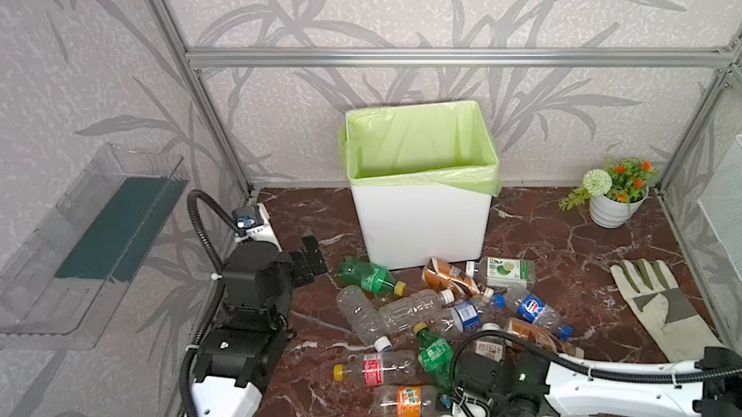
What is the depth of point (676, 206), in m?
1.246
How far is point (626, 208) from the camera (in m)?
1.040
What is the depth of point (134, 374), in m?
0.835
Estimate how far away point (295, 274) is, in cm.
66.3
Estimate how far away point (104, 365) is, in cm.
76.2
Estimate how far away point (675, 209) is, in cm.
124.4
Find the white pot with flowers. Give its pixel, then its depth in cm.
(611, 193), 104.6 cm
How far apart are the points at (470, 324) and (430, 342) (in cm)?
9.2
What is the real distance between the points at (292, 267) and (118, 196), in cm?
37.9
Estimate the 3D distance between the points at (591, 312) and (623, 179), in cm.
32.8
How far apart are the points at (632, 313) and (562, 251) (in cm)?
21.5
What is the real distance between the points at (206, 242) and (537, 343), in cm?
64.5
